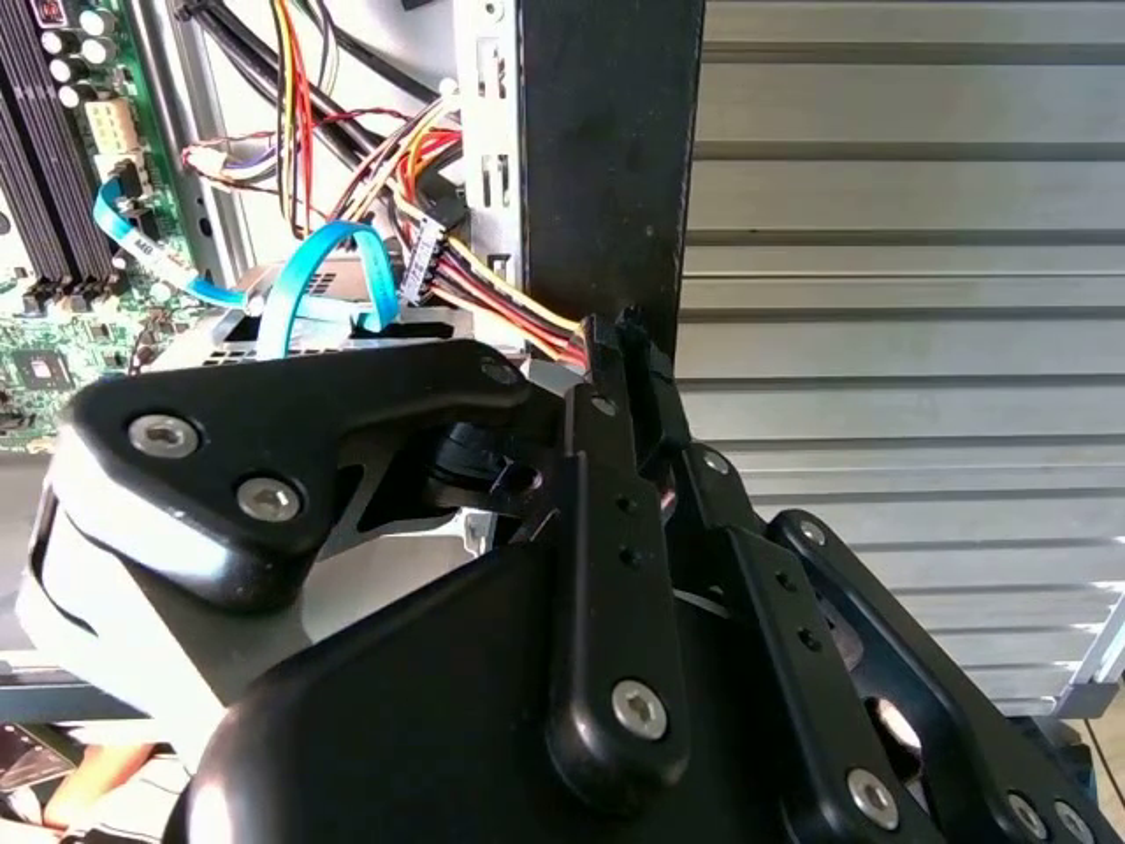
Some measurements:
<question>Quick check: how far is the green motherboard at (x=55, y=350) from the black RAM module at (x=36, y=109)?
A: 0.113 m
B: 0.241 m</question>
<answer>A</answer>
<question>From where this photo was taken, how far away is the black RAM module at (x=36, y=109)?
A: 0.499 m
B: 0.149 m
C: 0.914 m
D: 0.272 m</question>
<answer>D</answer>
